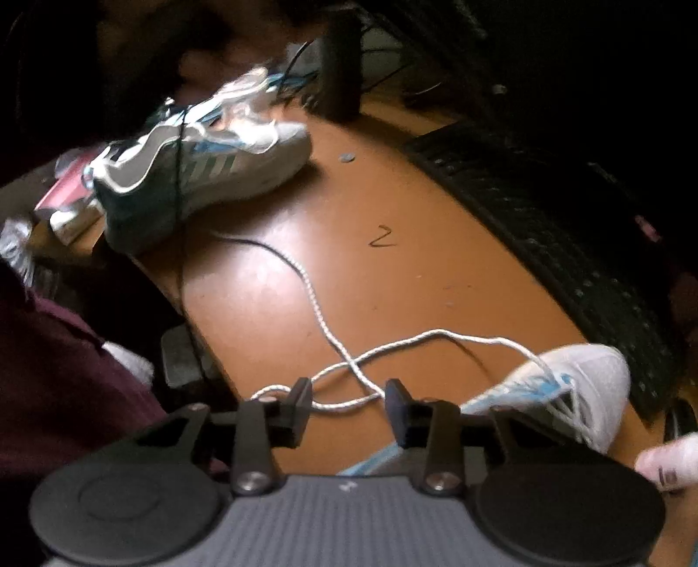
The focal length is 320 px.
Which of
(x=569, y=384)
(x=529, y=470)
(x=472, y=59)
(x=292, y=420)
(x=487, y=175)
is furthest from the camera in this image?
(x=487, y=175)

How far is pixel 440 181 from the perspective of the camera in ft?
1.159

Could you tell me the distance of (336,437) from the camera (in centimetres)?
22.3

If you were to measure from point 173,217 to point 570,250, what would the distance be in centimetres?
42.9

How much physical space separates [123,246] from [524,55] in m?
0.466

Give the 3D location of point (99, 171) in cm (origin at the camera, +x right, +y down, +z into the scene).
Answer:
(-25.7, -14.1, 24.0)

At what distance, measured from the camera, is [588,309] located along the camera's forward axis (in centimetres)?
25.4

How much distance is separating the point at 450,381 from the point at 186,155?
12.82 inches

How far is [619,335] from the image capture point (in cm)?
23.7

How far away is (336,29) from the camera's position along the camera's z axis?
0.308 m

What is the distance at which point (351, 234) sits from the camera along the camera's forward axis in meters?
0.321

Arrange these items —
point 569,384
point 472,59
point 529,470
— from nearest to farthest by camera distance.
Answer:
point 529,470
point 569,384
point 472,59

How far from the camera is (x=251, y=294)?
11.27 inches

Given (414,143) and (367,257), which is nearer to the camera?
(367,257)

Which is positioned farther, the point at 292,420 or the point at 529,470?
the point at 292,420

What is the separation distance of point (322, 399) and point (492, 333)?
0.507 feet

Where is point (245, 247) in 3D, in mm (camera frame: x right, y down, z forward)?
(-104, -61, 314)

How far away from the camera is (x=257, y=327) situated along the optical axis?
26.9 cm

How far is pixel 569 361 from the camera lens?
0.625 ft

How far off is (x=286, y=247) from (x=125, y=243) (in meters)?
0.189

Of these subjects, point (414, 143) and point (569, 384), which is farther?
point (414, 143)

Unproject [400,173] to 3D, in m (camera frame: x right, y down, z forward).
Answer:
(0.063, -0.165, 0.373)

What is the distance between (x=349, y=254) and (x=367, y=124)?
26.6 cm
